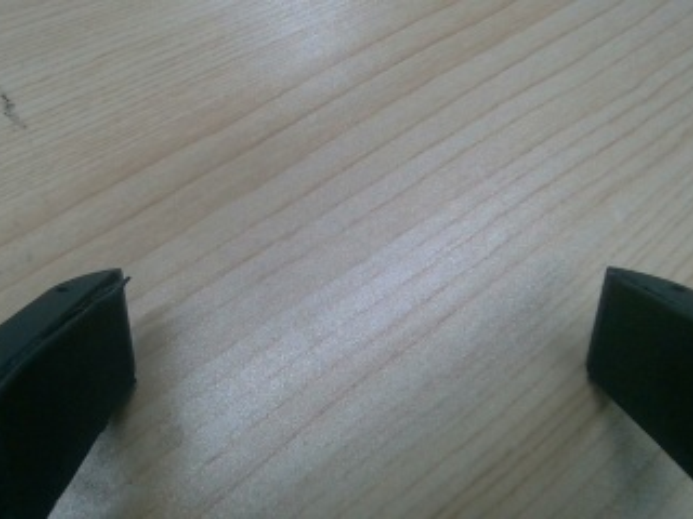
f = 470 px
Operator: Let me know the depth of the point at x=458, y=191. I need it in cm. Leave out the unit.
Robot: 11.9
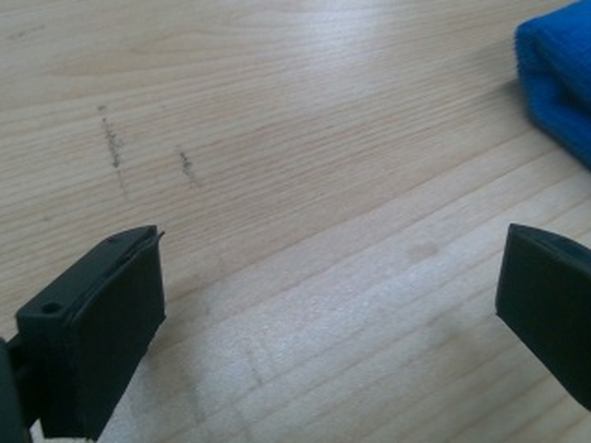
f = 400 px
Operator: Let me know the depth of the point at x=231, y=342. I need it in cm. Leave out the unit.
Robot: 10.5
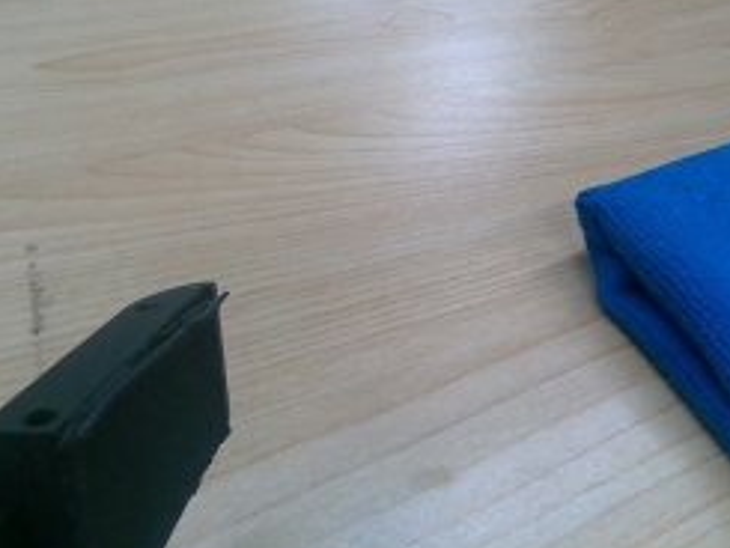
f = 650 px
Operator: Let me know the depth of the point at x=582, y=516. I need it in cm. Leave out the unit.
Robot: 14.2
